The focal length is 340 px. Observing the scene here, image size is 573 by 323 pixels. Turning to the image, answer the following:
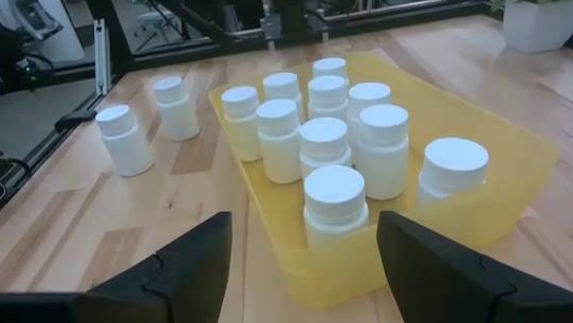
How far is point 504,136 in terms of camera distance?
0.808 feet

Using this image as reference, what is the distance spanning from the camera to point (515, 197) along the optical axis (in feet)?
0.694

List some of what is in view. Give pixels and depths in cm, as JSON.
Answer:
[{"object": "basket", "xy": [483, 201], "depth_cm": 20.3}]

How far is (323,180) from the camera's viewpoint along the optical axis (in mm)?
209

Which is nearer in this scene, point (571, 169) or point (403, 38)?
point (571, 169)

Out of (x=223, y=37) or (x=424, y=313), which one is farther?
(x=223, y=37)

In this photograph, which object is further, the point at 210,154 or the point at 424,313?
the point at 210,154

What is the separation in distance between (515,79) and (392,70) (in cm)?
19.9

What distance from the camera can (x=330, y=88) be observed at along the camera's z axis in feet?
1.056

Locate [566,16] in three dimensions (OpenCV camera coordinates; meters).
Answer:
(0.363, -0.189, 0.458)

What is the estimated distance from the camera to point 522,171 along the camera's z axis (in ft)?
0.761

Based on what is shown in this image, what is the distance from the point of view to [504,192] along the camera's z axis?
0.204 m

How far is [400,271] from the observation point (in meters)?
0.091

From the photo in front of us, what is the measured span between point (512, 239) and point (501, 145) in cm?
6.6

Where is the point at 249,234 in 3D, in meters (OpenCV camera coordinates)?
(-0.030, 0.060, 0.281)

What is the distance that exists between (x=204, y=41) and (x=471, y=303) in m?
0.750

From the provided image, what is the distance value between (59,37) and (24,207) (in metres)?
4.187

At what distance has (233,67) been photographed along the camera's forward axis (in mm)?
640
